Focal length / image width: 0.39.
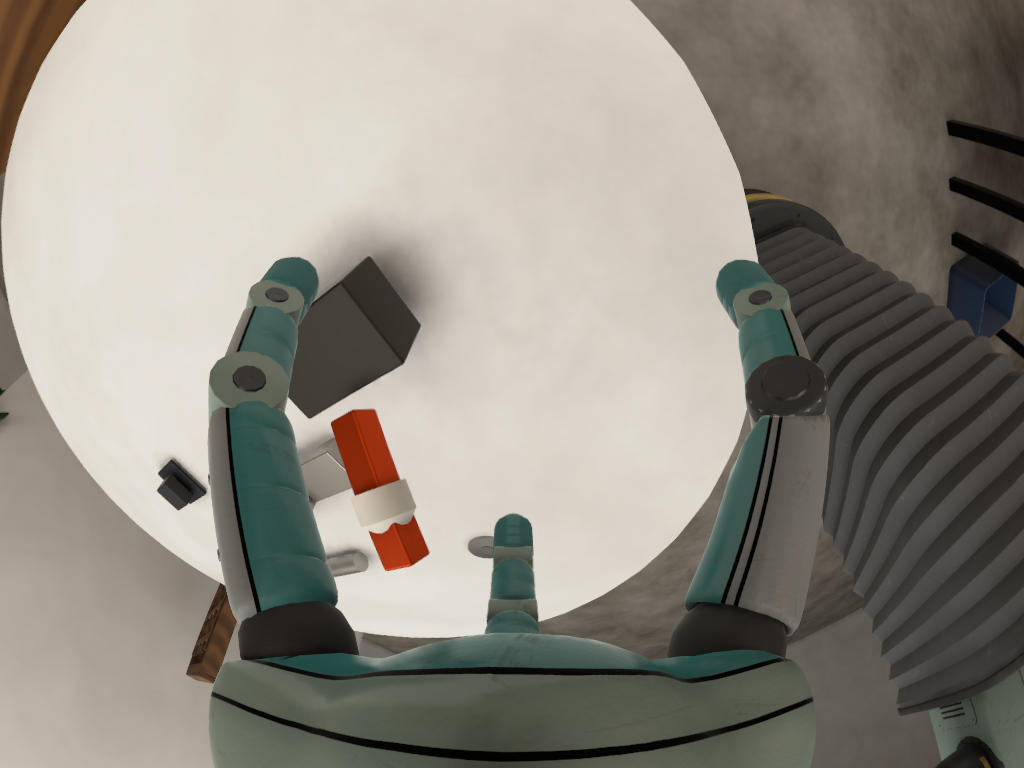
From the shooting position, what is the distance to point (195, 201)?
22.0cm

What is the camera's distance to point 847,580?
247.5cm

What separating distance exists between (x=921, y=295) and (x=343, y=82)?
0.739 m

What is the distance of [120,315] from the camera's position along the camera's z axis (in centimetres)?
27.1

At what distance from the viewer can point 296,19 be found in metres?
0.153

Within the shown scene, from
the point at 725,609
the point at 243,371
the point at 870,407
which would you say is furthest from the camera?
the point at 870,407

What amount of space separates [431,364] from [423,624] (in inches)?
22.39

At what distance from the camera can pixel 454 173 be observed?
22.5 centimetres

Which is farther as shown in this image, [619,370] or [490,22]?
[619,370]

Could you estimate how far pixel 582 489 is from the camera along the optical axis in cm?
39.1

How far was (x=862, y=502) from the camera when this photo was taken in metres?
0.354

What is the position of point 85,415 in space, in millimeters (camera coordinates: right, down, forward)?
(-674, 50, 359)

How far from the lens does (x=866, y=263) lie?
0.460m

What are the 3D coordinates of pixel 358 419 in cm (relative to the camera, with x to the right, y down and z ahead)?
(-8.7, 2.0, 21.3)

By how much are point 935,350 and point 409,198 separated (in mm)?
615

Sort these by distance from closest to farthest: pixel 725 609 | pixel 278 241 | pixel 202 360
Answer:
pixel 725 609, pixel 278 241, pixel 202 360

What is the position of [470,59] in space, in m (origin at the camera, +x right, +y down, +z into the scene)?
(-0.025, -0.196, 0.182)

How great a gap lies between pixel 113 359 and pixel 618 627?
3.056m

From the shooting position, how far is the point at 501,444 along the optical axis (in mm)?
355

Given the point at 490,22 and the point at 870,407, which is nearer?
the point at 490,22

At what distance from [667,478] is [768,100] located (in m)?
1.036

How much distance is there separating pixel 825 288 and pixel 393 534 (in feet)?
2.246

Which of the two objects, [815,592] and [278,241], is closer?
[278,241]
